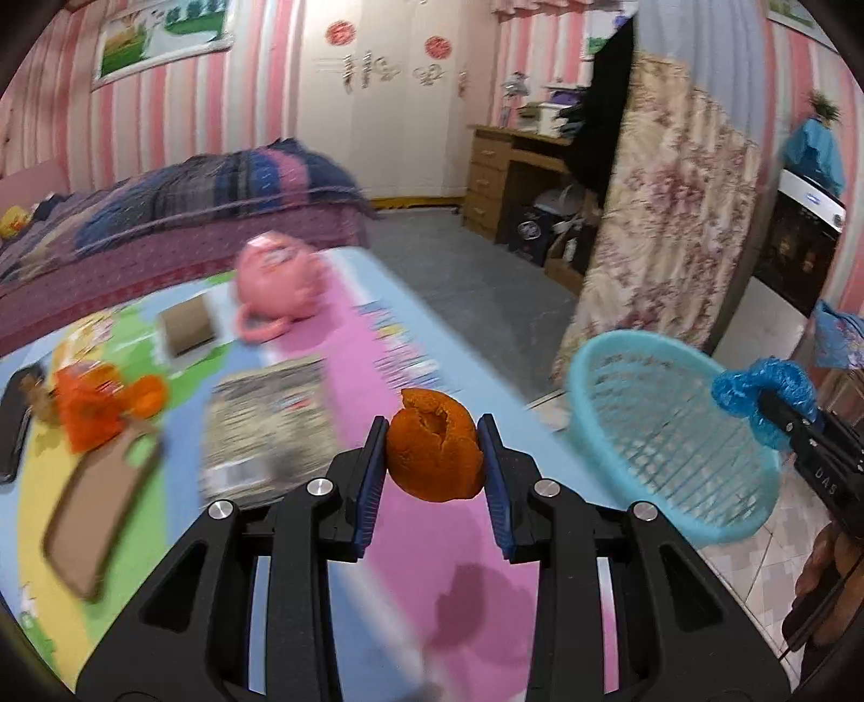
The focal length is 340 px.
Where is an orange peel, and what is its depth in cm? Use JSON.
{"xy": [435, 451], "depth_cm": 9.8}
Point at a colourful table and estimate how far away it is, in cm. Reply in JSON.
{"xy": [422, 567], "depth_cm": 14.5}
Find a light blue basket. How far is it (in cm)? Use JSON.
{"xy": [670, 432], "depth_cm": 33.8}
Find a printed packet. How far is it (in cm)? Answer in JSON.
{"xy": [270, 427], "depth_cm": 18.2}
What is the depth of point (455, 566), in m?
0.146
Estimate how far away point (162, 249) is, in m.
0.728
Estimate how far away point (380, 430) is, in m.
0.107
